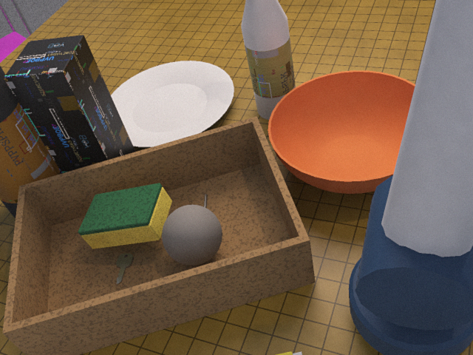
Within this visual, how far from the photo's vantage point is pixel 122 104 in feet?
2.640

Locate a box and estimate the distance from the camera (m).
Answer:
[68,102], 0.572 m

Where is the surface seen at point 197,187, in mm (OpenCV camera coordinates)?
(-50, 13, 659)

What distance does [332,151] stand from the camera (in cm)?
65.7

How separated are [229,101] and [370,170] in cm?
23.9

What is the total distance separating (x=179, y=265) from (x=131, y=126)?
277 millimetres

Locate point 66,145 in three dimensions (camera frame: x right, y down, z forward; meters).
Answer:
(-0.208, -0.039, 0.623)

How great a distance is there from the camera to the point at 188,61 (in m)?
0.846

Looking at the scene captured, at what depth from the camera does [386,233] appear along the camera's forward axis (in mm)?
399

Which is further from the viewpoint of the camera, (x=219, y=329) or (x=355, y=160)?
(x=355, y=160)

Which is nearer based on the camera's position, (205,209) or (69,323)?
(69,323)

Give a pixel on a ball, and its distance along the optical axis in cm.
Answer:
(191,234), 53.0 cm

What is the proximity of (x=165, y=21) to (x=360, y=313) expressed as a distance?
0.723m

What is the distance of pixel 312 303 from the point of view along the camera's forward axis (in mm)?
519

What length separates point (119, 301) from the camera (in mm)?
480

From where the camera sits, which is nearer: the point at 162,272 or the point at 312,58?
the point at 162,272

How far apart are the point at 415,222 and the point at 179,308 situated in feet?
0.848

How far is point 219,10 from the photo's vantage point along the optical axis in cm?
98.3

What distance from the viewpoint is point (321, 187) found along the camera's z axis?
1.865 feet
